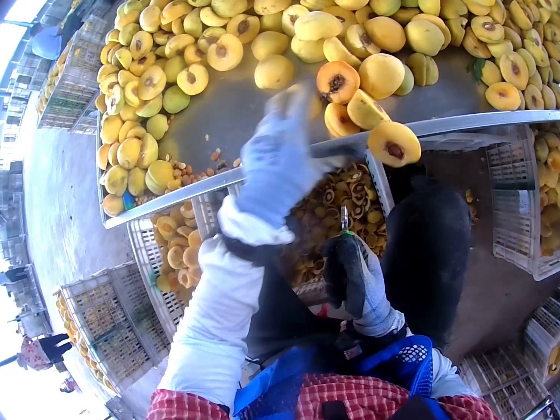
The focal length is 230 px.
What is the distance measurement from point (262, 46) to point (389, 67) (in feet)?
0.765

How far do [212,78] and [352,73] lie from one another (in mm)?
296

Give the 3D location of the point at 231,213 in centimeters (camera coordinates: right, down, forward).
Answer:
(-4.9, 0.3, 22.9)

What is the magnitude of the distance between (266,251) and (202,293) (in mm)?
380

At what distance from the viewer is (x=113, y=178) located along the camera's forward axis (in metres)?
0.414

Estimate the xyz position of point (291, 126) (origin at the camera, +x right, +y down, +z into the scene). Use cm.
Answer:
(1.1, -8.9, 23.3)

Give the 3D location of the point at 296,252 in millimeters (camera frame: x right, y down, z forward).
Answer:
(46, 117, 626)

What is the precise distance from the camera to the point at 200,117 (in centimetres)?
42.6

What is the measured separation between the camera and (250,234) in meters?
0.222

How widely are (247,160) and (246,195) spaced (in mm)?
39

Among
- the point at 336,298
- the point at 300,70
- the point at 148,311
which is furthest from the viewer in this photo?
the point at 148,311

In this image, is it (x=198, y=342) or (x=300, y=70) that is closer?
(x=198, y=342)

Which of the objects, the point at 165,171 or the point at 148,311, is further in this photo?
the point at 148,311

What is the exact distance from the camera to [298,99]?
0.236 meters

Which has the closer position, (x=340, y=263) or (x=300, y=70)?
(x=340, y=263)

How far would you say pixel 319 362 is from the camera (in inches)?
11.48

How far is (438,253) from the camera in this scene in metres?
0.242

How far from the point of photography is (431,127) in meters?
0.257

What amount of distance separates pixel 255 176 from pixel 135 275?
1.006 m

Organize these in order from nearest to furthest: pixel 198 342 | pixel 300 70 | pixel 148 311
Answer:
pixel 198 342, pixel 300 70, pixel 148 311

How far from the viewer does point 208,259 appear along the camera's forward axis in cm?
24.9

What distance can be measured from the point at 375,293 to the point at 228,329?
0.183 meters

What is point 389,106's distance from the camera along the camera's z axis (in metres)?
0.321
